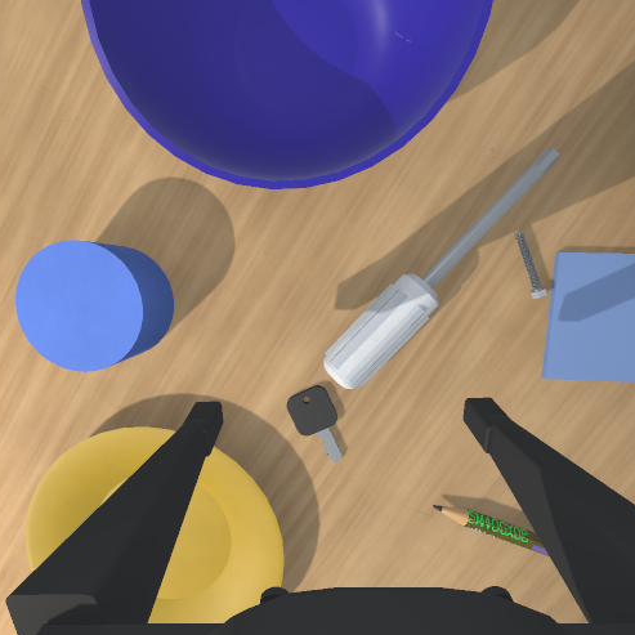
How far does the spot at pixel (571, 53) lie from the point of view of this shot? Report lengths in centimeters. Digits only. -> 18.2
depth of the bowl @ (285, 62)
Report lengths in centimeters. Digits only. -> 18.2
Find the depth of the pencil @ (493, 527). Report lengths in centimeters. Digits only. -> 19.8
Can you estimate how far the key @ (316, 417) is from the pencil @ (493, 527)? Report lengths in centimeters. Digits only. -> 10.7
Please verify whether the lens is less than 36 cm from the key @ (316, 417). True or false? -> true
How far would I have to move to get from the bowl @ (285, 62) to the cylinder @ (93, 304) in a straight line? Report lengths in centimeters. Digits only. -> 14.0
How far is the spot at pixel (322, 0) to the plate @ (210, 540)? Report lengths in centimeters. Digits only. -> 27.6
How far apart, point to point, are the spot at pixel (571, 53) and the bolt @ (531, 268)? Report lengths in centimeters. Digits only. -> 9.7
